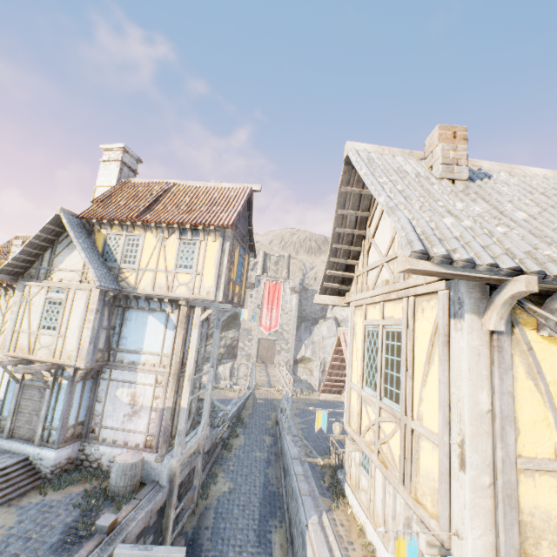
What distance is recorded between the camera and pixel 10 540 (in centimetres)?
731

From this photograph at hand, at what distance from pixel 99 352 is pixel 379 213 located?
11.4 metres

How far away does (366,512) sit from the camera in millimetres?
9141

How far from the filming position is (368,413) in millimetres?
5465

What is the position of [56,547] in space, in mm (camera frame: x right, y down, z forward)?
(-5782, 7005, 7242)

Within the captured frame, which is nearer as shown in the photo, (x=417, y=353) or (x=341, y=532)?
(x=417, y=353)

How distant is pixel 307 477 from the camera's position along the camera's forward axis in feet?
39.0

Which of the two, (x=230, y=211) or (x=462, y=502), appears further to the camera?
(x=230, y=211)

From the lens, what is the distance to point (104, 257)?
11766mm

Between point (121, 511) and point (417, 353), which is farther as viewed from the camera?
point (121, 511)

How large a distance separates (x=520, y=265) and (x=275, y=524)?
1492 centimetres

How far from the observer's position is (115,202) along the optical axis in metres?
12.8

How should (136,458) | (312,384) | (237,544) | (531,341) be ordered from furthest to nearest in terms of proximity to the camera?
(312,384) > (237,544) > (136,458) > (531,341)

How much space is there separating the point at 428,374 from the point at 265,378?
3095 cm

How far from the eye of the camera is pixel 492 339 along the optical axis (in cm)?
318

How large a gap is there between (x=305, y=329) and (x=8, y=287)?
132 ft

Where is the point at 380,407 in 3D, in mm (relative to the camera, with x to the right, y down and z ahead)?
(1837, 2322, 5004)

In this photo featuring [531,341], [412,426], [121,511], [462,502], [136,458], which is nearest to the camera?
[462,502]

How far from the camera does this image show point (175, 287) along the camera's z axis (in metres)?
11.2

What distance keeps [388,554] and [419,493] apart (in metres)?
6.27

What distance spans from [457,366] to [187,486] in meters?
14.1

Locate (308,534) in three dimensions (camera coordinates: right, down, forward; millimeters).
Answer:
(927, 7909, 8594)

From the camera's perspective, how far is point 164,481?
33.8 feet
